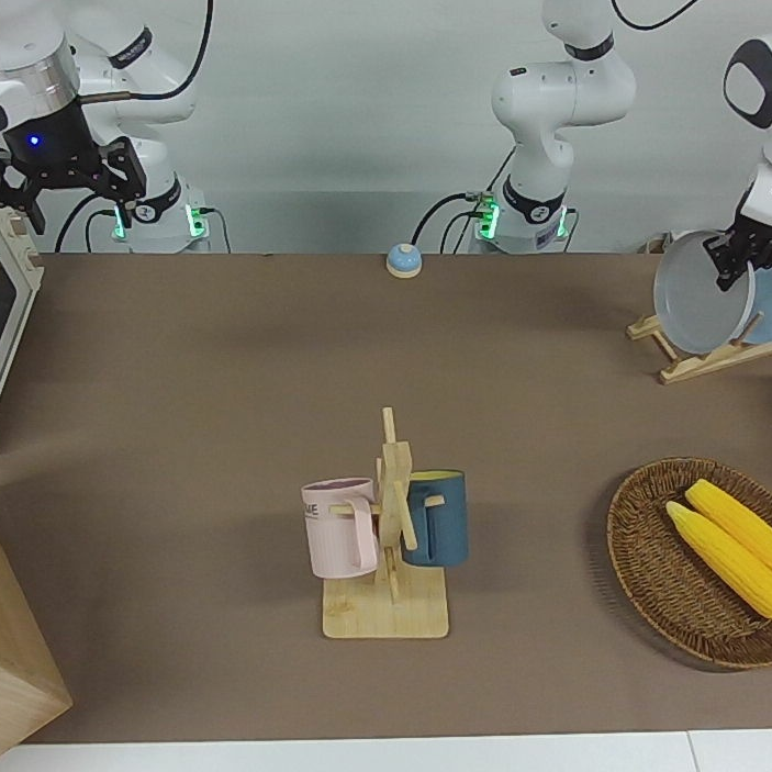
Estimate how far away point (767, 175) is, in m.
0.806
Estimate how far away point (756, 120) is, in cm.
79.4
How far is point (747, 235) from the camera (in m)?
0.891
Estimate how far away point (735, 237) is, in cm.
89.3
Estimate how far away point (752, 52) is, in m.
0.783
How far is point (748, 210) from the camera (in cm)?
80.2
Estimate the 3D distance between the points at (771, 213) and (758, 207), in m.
0.016
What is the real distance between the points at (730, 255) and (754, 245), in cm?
4.5
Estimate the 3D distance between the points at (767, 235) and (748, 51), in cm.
22.5
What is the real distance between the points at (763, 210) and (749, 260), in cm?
16.7
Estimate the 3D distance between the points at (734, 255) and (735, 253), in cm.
0.9
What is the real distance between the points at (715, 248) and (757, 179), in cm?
11.9
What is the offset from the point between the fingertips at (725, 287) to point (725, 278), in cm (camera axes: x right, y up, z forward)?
-1.6, 0.9, -2.8
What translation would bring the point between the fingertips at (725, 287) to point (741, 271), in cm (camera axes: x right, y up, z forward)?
0.5, 1.8, -3.3
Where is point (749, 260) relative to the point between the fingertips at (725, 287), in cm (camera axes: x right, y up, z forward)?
0.4, 3.0, -5.4
